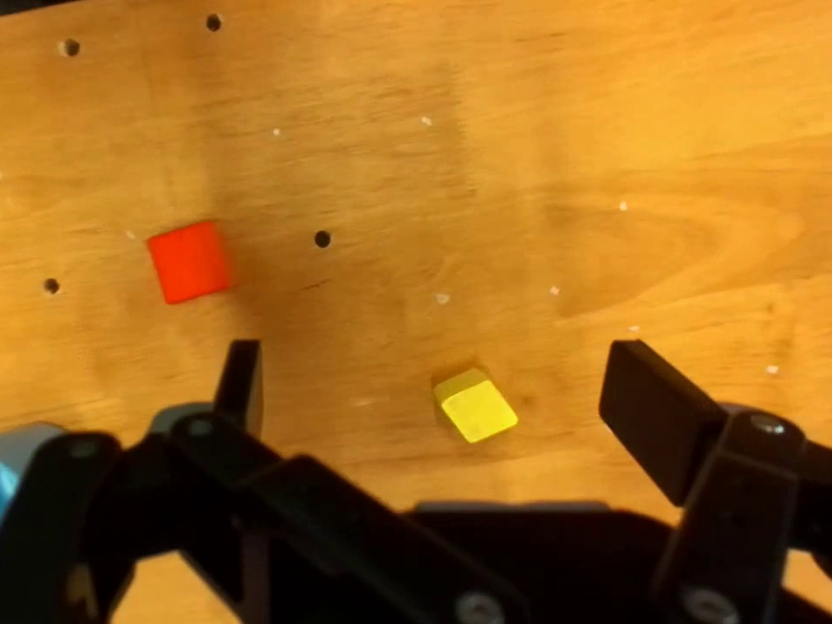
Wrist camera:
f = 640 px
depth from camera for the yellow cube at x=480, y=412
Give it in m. I'd estimate 0.349 m.
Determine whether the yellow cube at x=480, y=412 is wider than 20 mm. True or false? true
